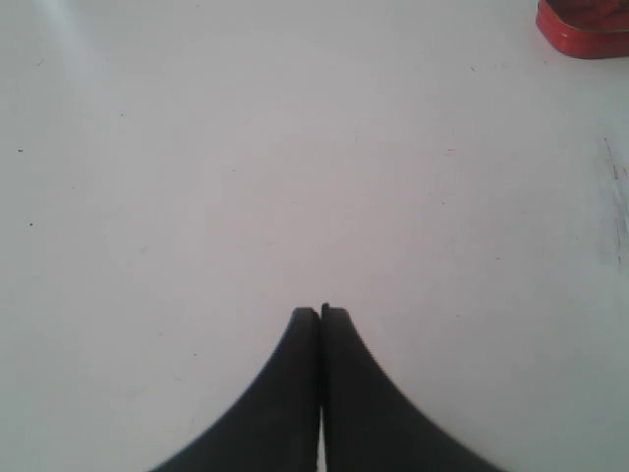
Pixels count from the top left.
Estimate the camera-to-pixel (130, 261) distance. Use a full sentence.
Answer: The estimated depth of pixel (130, 261) from the camera is 29.7 cm.
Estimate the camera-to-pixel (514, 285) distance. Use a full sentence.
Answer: The estimated depth of pixel (514, 285) from the camera is 27.1 cm.
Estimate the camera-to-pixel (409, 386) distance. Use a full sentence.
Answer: The estimated depth of pixel (409, 386) from the camera is 23.5 cm.
